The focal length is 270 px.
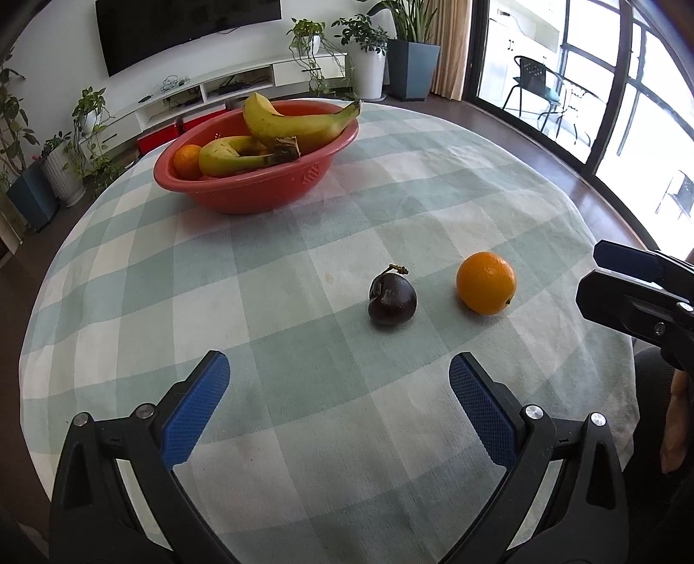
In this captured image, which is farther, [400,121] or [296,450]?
[400,121]

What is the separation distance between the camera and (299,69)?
1.417 metres

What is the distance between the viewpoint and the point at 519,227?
0.687ft

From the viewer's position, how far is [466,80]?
1866 mm

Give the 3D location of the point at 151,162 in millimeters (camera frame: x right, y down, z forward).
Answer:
(-308, -191, 333)

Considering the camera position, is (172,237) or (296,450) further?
(172,237)

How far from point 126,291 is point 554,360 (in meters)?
0.340

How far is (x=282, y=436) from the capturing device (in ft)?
0.401

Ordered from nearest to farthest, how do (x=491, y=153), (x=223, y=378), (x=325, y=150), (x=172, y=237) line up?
1. (x=223, y=378)
2. (x=325, y=150)
3. (x=172, y=237)
4. (x=491, y=153)

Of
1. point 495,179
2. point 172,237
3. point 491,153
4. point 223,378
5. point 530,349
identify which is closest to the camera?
point 223,378

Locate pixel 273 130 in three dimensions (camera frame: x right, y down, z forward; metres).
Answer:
(-0.056, -0.127, 0.201)

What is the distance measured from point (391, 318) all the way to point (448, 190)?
16.6 centimetres

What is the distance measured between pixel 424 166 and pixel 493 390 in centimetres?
25.8

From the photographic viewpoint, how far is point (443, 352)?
14.8 centimetres

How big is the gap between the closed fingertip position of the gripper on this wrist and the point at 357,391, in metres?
0.030

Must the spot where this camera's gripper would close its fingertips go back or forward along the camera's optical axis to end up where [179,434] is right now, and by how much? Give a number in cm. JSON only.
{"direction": "back", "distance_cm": 6.7}

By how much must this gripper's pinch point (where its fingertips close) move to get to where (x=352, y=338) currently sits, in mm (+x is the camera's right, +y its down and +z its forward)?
(8, 1, 26)

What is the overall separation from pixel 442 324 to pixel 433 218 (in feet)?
0.327

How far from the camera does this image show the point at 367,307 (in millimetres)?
169

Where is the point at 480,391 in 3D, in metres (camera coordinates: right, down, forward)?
(0.050, 0.040, 0.080)

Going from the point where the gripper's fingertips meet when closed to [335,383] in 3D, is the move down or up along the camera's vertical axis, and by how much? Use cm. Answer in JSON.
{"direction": "down", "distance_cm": 2.3}

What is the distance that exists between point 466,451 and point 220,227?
0.812 feet

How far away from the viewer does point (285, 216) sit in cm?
22.3

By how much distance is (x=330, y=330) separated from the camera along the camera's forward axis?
16.0 cm

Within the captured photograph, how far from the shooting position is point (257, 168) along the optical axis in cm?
18.1

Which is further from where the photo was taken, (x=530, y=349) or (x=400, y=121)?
(x=400, y=121)

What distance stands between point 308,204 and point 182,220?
0.128 m
